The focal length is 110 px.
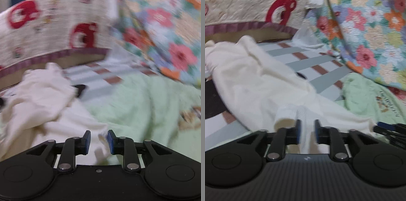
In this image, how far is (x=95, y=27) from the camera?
0.649 metres

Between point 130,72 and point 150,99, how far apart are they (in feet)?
1.156

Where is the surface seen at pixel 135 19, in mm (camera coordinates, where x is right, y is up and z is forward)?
(240, 560, 625)

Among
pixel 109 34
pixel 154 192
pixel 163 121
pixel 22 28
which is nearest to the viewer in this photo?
pixel 154 192

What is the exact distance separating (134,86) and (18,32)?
2.371 ft

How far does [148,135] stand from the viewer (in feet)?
0.788

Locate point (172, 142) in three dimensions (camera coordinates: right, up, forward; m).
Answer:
(0.168, -0.093, 0.217)

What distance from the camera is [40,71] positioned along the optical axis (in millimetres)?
581

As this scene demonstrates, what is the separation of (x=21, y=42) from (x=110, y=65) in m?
0.597

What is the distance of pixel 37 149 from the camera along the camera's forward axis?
73 mm

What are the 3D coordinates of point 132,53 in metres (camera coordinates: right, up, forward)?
(0.204, 0.300, 0.683)

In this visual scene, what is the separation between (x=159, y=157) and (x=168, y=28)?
0.667 meters

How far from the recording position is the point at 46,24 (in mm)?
533

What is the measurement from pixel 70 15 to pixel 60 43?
0.198 m

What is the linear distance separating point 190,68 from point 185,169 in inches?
20.75

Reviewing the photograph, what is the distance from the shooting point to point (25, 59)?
0.581 m

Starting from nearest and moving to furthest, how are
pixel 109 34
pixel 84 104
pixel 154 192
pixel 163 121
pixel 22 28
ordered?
pixel 154 192
pixel 163 121
pixel 84 104
pixel 22 28
pixel 109 34

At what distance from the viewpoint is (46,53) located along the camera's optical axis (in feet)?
2.038

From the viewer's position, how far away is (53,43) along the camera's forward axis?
609mm

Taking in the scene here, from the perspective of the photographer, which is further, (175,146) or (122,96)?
(122,96)

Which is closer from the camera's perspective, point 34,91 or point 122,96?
point 122,96

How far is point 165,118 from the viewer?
10.22 inches

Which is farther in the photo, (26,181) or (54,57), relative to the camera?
(54,57)
